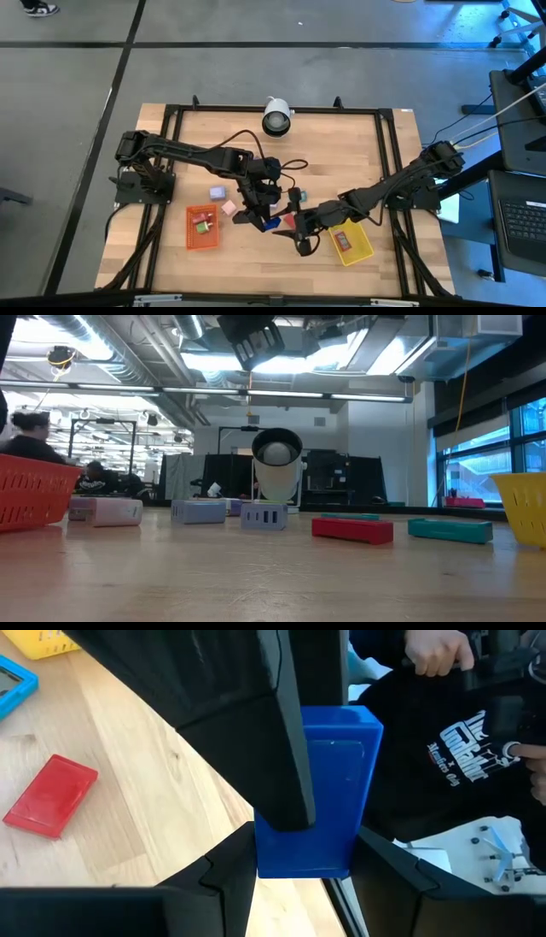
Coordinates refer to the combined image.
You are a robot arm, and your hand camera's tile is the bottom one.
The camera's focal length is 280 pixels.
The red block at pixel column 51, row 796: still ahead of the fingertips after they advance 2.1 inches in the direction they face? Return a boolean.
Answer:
true
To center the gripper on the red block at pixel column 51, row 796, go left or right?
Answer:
left
